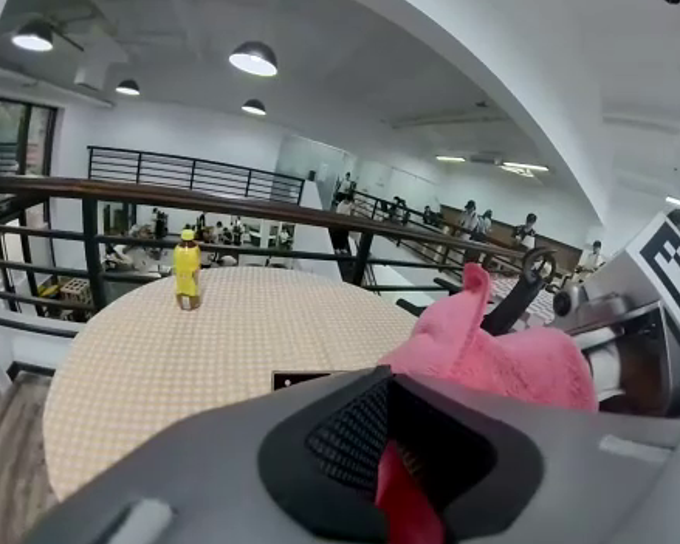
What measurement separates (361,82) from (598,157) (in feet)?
19.779

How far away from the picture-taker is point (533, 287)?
80.5 cm

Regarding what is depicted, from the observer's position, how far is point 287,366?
595 millimetres

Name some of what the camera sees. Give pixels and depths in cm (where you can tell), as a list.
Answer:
- pink cloth (499, 352)
- small yellow bottle (186, 270): 64.5 cm

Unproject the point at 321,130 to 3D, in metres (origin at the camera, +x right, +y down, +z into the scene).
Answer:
(-0.740, -4.485, 6.856)

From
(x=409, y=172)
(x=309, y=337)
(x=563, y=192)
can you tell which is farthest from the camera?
(x=409, y=172)

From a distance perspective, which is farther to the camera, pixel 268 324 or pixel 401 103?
pixel 401 103

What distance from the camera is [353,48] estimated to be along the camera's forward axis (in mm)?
3757

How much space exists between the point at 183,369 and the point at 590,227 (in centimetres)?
844.6

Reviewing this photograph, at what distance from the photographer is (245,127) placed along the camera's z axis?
6.364 meters

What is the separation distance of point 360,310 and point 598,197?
20.425ft

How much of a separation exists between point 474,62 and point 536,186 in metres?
6.492

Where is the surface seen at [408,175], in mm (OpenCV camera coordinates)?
(2407, -3544, 7864)

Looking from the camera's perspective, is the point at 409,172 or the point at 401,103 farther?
the point at 409,172

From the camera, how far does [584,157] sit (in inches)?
87.75

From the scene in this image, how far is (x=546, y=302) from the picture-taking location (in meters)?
1.547

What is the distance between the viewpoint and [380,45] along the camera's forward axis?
337.8 centimetres

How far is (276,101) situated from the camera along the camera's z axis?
234.43 inches
